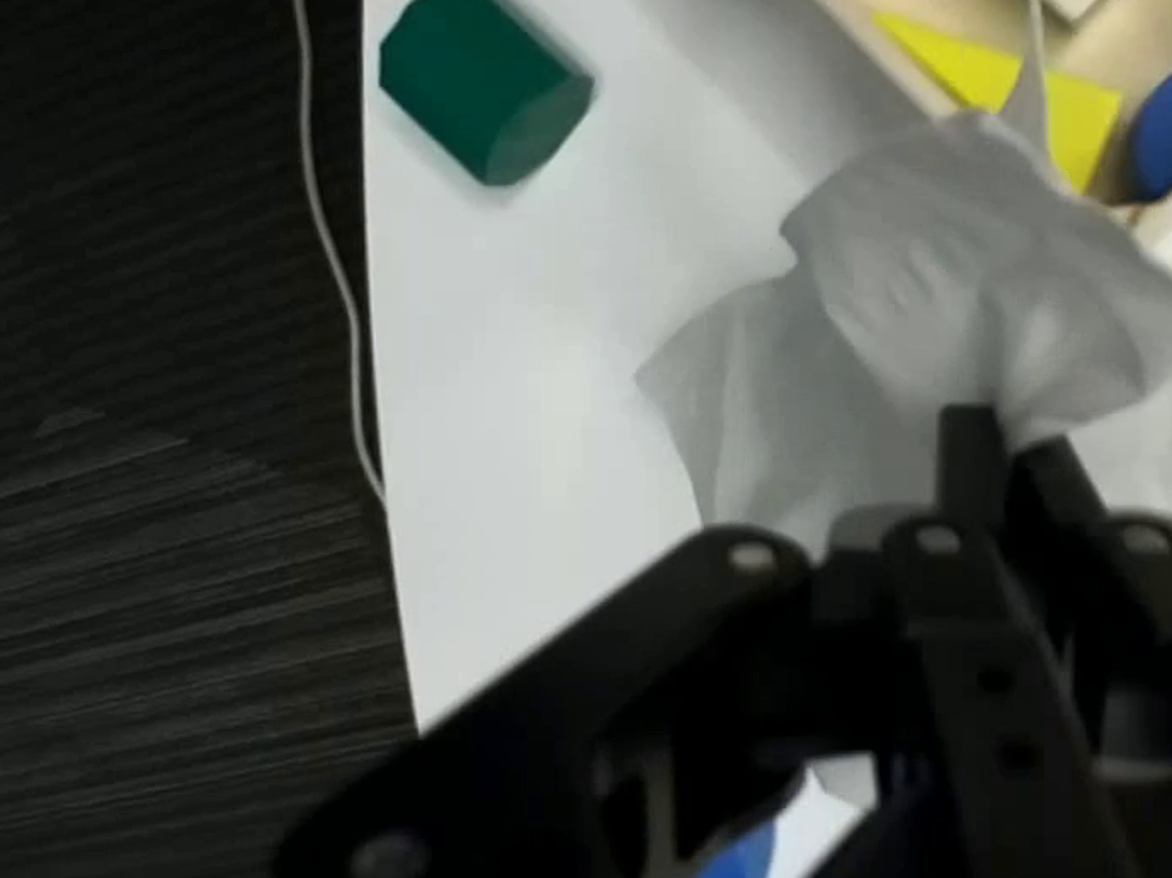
Side to side, the width of the green block seen at [483, 84] is about 0.037 m.
The longest side of the green block seen at [483, 84] is approximately 0.052 m.
Given the thin pale paper towel seen at [985, 278] and the green block seen at [483, 84], the farther one from the lens is the green block.
